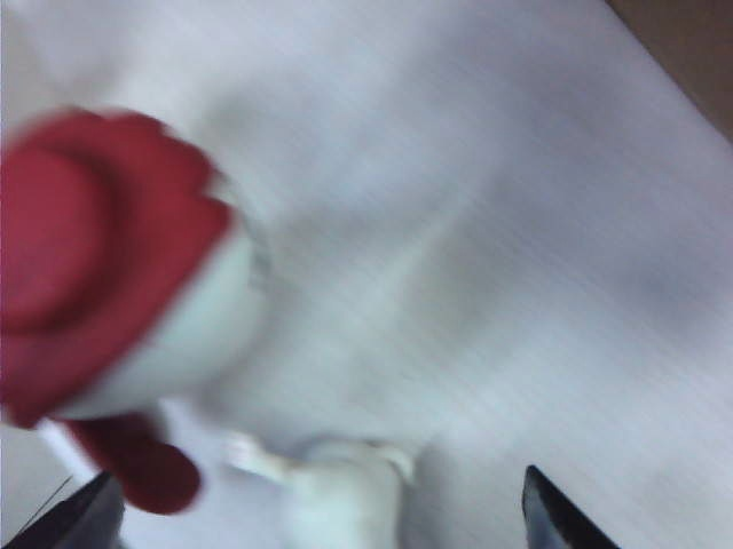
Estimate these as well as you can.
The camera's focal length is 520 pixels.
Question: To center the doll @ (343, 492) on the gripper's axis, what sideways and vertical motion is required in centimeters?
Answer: Right: 0.0 cm, down: 4.0 cm.

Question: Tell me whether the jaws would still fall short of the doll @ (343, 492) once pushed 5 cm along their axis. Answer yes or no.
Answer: No.

